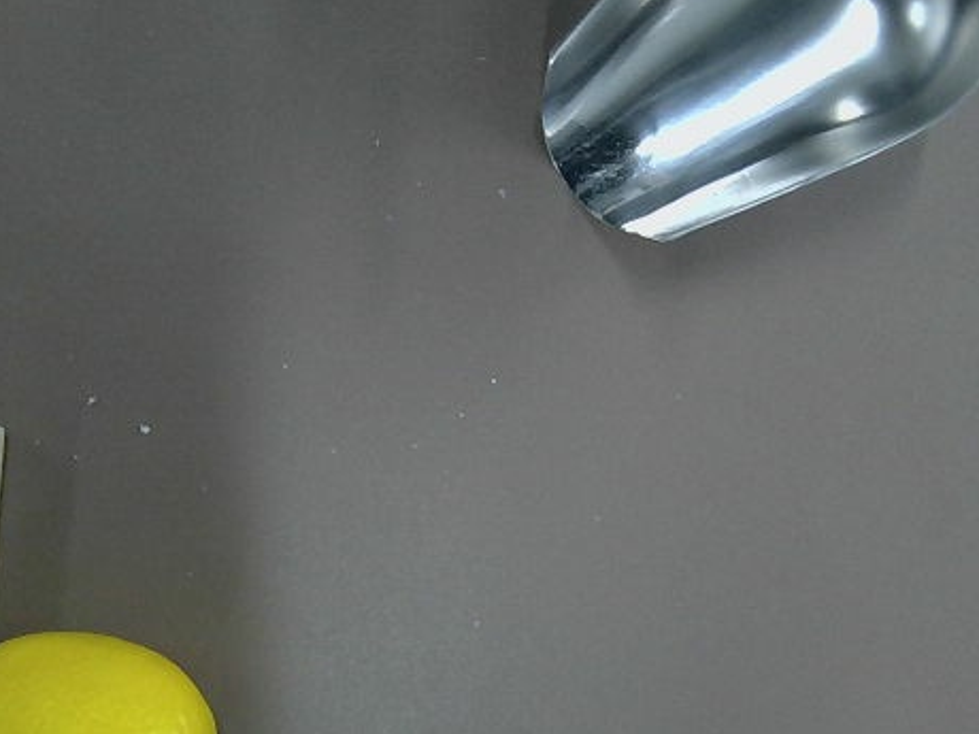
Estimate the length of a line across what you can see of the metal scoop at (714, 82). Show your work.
Physical span ≈ 13.4 cm
Edge pixels: (545, 82), (977, 82)
Span in pixels = 977 - 545 = 432 px
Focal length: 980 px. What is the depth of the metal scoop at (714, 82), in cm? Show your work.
Depth = focal length · physical span / span in pixels = 980 · 13.4 / 432 = 30.4 cm
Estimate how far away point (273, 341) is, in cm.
33.4
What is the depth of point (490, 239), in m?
0.33
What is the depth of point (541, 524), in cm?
35.1
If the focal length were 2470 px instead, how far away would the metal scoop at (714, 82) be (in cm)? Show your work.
Depth = focal length · physical span / span in pixels = 2470 · 13.4 / 432 = 76.6 cm
